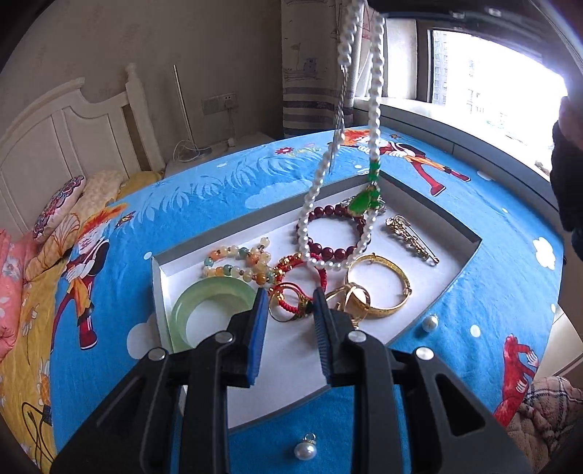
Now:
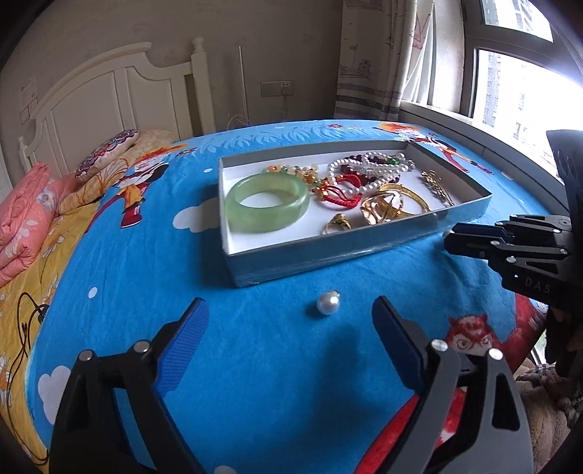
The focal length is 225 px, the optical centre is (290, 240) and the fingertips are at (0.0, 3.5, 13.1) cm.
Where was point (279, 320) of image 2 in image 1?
[263, 464]
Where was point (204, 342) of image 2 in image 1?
out of view
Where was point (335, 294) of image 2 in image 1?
[311, 442]
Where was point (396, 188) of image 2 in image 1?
[368, 259]
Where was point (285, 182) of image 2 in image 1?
[231, 287]
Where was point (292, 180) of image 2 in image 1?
[238, 286]
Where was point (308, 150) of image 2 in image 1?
[254, 218]
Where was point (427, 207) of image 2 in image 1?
[407, 280]
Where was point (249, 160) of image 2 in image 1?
[186, 250]
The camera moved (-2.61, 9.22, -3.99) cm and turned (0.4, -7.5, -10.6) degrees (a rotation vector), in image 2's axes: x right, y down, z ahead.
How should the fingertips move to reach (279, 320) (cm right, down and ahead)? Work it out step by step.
In image 1: (263, 464)
Lens distortion: too large to triangulate
Depth: about 13.0 cm
Right of the camera: about -0.7 cm
Down from the camera: about 4.8 cm
From the fingertips = (right, down, depth) - fingertips = (-0.7, 4.8, 13.0) - (0.0, 3.5, 13.1) = (-0.7, 1.3, -0.1) cm
Is that point where the fingertips would close? maybe
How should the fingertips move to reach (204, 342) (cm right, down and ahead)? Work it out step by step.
In image 1: out of view, so can't triangulate
Depth: about 11.9 cm
Right of the camera: about -5.2 cm
Down from the camera: about 6.2 cm
From the fingertips = (right, down, depth) - fingertips = (-5.2, 6.2, 11.9) - (0.0, 3.5, 13.1) = (-5.2, 2.7, -1.2) cm
Is that point where the fingertips would close? no
